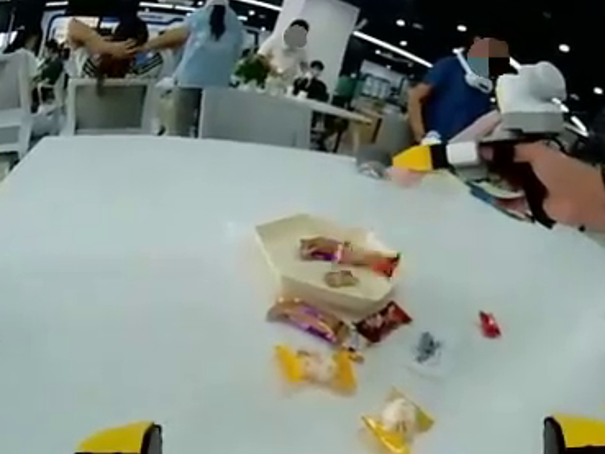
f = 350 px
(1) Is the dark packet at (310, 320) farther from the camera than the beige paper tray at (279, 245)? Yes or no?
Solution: No.
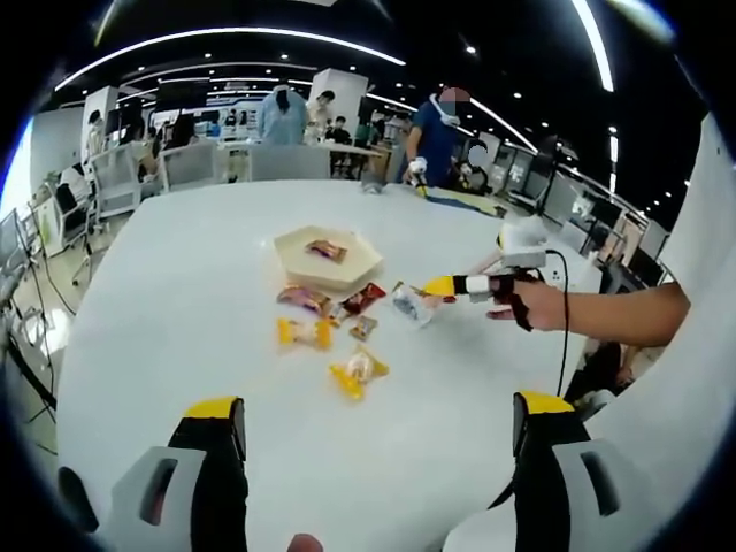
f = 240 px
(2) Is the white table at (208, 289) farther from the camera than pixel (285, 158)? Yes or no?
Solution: No.
